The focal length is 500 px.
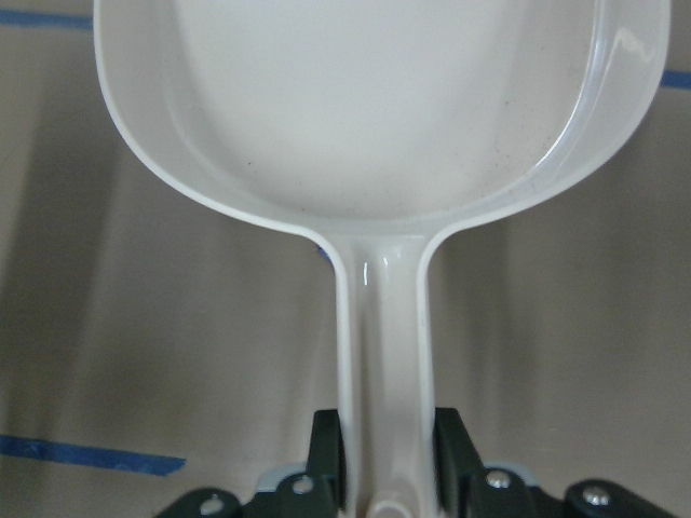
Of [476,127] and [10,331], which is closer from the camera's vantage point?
[476,127]

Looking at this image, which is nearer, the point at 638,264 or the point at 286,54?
the point at 286,54

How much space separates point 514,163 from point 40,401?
0.30 meters

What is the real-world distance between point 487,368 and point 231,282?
16.4 cm

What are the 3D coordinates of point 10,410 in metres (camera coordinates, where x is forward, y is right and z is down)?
(0.304, -0.205, 0.092)

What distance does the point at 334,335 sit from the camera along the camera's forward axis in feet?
0.99

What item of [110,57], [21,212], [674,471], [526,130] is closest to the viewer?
[110,57]

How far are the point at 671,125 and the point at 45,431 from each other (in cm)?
42.8

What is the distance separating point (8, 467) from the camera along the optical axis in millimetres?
302

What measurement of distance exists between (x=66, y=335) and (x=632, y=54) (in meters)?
0.33

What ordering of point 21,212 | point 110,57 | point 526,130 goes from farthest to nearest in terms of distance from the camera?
point 21,212
point 526,130
point 110,57

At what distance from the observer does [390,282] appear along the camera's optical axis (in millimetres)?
164

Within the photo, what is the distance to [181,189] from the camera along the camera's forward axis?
0.18 meters

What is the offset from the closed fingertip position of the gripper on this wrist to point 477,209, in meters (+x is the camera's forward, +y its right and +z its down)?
(0.027, 0.037, -0.076)

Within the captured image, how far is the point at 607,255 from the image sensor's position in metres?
0.31

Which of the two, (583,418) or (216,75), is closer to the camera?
(216,75)

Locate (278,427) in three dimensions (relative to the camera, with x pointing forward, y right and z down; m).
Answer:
(0.299, -0.042, 0.101)

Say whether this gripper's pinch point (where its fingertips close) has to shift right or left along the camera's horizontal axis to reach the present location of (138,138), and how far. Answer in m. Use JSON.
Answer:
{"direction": "left", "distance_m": 0.088}

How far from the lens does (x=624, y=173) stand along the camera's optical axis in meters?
0.31

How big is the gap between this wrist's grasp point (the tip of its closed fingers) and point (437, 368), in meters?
0.15

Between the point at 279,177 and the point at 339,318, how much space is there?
88 mm

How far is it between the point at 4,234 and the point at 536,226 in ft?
1.09

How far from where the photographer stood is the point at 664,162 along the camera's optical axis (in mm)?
311

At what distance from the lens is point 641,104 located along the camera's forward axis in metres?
0.18

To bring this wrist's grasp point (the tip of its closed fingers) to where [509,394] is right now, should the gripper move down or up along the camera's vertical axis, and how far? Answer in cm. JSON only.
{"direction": "down", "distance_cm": 2.4}

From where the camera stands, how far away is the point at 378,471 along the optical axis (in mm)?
147

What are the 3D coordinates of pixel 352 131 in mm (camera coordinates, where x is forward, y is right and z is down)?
(227, 2, -58)
